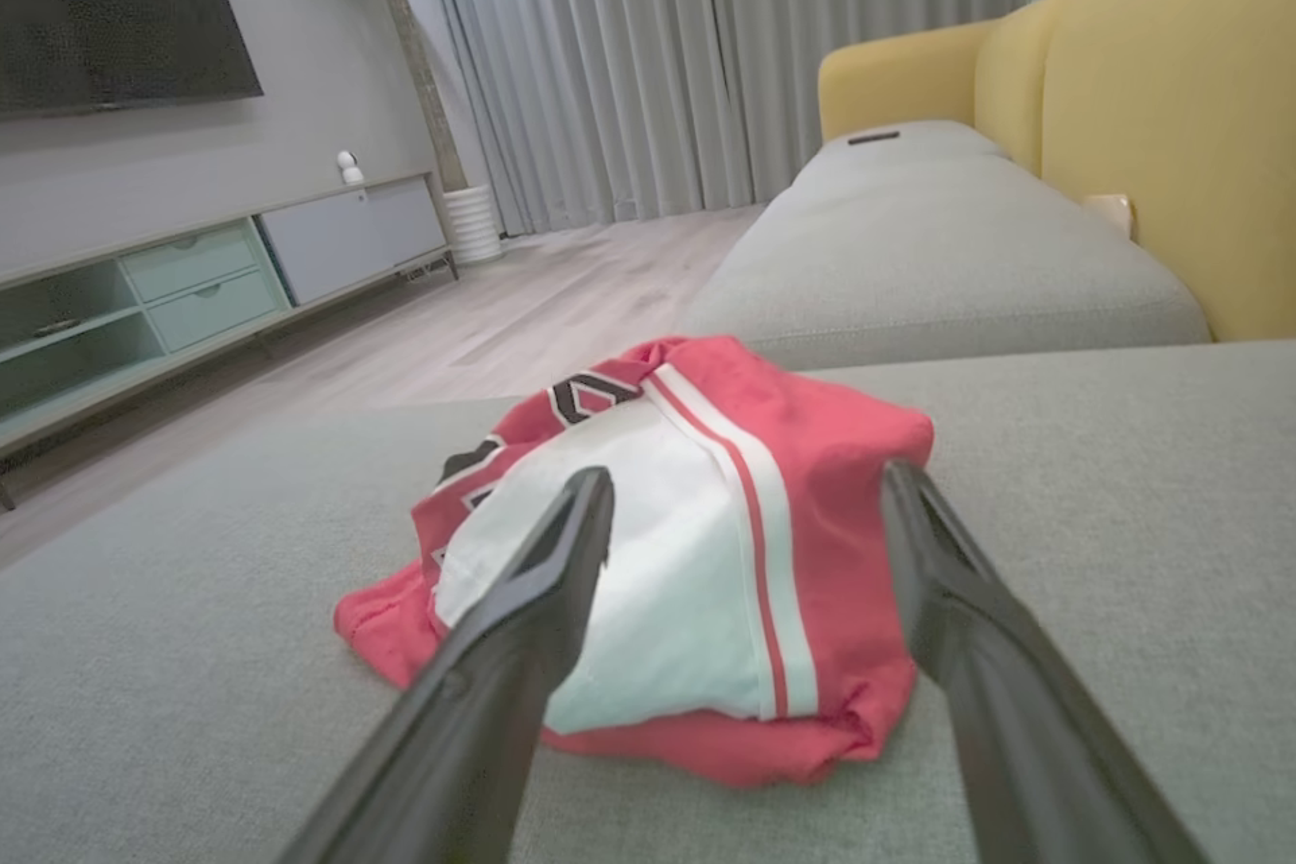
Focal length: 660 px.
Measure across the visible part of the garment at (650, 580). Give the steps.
Actual size ≈ 15.6 cm
Opposite edges: (583, 751), (743, 347)
Size in pixels = √((743 - 583)² + (751 - 347)²) = 435 px
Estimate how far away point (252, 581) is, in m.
0.336
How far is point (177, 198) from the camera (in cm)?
223.5
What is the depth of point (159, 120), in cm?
217.6
